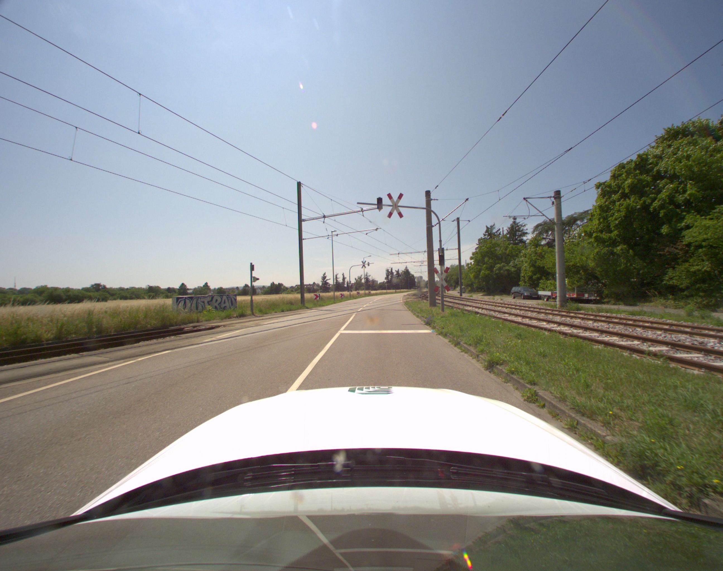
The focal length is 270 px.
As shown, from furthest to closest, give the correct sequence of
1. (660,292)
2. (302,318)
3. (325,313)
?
(660,292) → (325,313) → (302,318)

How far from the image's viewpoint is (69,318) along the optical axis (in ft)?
32.2

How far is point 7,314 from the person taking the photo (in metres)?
8.78

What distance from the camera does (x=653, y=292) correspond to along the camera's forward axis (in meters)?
18.0

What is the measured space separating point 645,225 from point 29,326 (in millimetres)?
31036

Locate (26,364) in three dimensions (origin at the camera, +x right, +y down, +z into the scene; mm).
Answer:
(-7408, 1728, 5895)

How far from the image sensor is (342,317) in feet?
44.7

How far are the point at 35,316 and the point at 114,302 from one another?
2143 mm

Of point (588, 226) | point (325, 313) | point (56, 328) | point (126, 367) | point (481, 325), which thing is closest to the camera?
point (126, 367)

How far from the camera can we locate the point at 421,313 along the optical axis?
509 inches

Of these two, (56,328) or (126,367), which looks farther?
(56,328)

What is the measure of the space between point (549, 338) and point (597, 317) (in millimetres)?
9269

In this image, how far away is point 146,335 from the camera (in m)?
10.6

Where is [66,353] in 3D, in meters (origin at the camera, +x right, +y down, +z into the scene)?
(-8.34, 1.91, 7.52)

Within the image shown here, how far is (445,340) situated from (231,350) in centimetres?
560

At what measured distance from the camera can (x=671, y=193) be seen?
1681 centimetres

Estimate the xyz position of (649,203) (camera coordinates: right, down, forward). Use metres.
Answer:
(18.01, -5.03, 17.21)

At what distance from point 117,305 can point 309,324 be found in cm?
828

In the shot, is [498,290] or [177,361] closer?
[177,361]

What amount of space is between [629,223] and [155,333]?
2757cm

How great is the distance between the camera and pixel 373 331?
9.34 m

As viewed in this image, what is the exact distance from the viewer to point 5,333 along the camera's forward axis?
8219 millimetres

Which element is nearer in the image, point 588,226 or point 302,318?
point 302,318
